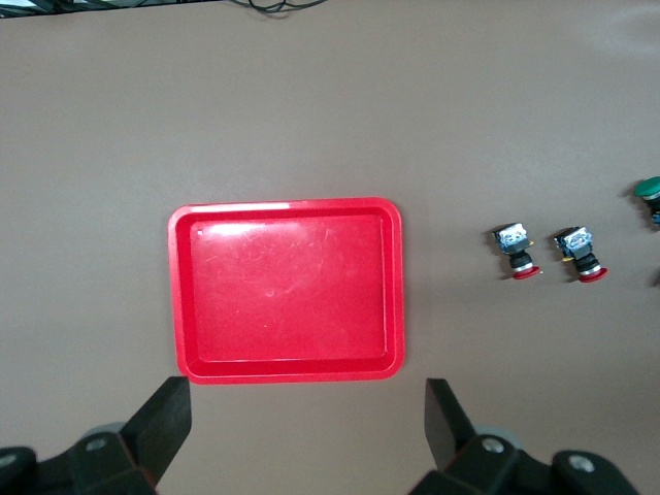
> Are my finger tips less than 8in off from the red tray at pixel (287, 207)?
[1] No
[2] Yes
[1]
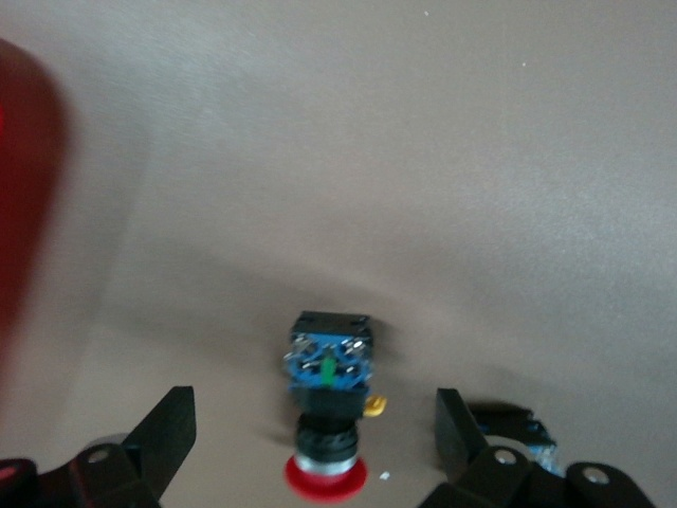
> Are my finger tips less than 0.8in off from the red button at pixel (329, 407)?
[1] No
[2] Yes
[2]
